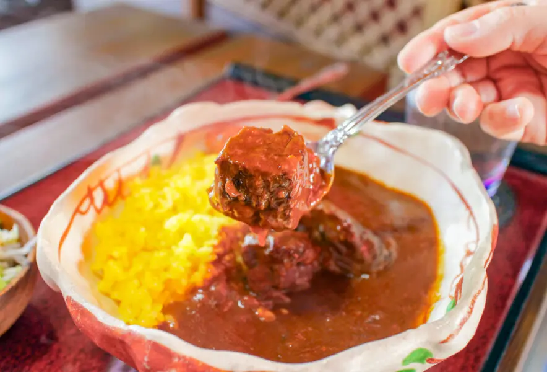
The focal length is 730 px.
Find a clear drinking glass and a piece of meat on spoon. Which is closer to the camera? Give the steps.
Clear drinking glass: pixel (474, 140), depth ≈ 48.4 cm
Piece of meat on spoon: pixel (267, 179), depth ≈ 34.2 cm
Comparison: 34.2 < 48.4
Closer: piece of meat on spoon
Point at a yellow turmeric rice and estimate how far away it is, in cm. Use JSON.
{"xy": [159, 240], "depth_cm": 40.4}
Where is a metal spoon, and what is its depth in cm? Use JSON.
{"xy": [382, 106], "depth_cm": 40.4}
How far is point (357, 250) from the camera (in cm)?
39.9
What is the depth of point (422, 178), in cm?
44.8
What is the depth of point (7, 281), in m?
0.36
